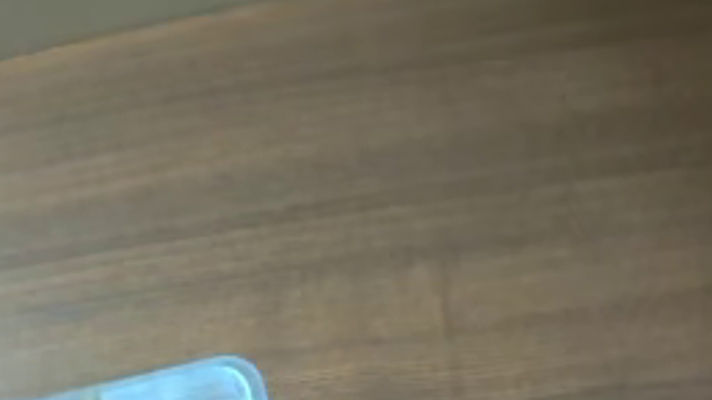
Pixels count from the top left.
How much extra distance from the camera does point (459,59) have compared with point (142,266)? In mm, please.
The gap is 90 mm.
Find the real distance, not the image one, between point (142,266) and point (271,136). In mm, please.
Around 137 mm, point to point.
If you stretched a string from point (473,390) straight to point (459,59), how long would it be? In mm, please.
Looks like 267 mm.
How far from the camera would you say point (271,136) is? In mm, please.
I'd say 654 mm.
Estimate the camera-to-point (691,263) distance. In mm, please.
Approximately 560 mm.
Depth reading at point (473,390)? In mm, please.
About 520 mm from the camera.
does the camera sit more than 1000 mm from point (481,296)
No.
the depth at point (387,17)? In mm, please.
It's roughly 721 mm from the lens.
